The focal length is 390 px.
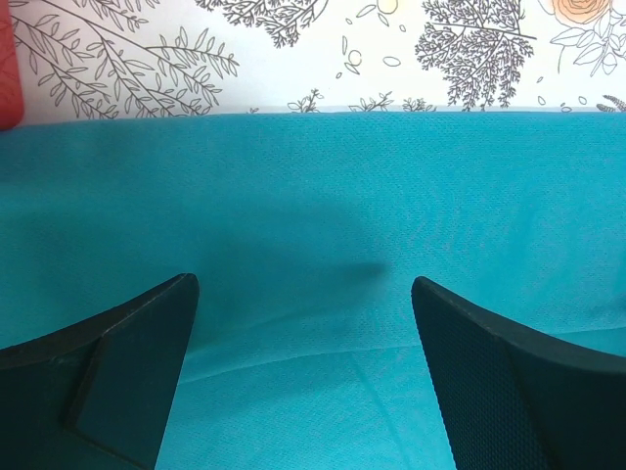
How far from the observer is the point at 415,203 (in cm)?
17.2

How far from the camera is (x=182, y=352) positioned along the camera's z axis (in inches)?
5.30

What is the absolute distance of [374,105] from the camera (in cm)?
16.3

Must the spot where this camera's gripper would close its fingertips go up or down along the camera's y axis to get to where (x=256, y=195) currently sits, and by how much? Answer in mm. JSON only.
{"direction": "up", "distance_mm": 35}

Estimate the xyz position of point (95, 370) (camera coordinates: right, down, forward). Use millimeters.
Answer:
(-44, 28, 80)

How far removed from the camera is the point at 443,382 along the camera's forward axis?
0.375 ft

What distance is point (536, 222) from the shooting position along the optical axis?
0.622ft

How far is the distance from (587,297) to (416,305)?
12.8cm

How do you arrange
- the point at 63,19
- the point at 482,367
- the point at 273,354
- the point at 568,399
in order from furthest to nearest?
the point at 273,354
the point at 63,19
the point at 482,367
the point at 568,399

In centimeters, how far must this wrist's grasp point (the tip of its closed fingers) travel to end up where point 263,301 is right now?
2.5

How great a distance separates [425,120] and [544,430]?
0.426ft

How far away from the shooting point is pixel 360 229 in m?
0.168

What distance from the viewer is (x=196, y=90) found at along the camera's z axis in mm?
145

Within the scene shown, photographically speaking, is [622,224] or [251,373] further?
[622,224]

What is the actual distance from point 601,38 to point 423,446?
0.744 ft

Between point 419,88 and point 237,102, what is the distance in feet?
0.259

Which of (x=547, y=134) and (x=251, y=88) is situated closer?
(x=251, y=88)

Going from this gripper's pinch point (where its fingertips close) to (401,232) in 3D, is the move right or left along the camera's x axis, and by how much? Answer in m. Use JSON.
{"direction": "right", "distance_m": 0.045}

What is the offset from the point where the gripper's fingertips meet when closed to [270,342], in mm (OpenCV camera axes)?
(-14, 29, 24)

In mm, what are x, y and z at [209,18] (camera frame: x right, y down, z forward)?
(-35, -82, 141)

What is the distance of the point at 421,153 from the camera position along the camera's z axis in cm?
16.7

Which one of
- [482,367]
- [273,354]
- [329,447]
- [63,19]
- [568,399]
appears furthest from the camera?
[329,447]

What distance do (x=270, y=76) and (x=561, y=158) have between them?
0.479ft

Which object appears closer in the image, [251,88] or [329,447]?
[251,88]

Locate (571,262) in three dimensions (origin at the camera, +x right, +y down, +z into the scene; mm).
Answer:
(140, 13, 200)

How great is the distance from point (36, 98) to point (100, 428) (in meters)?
0.115

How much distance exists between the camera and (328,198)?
162 mm
